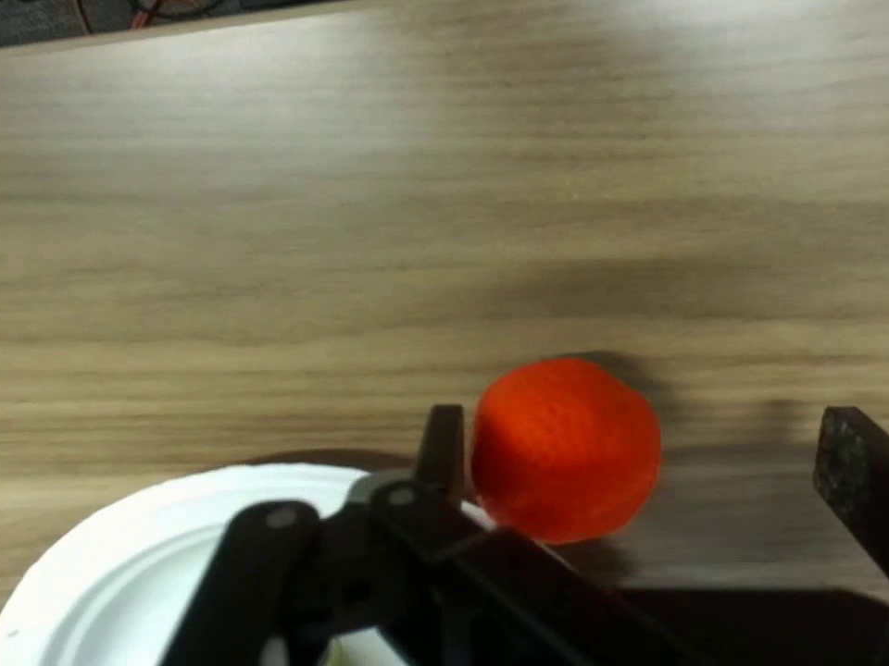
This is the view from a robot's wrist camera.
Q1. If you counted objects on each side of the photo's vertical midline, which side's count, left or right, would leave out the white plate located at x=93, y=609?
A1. right

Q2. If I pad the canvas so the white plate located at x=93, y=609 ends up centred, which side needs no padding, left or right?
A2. right

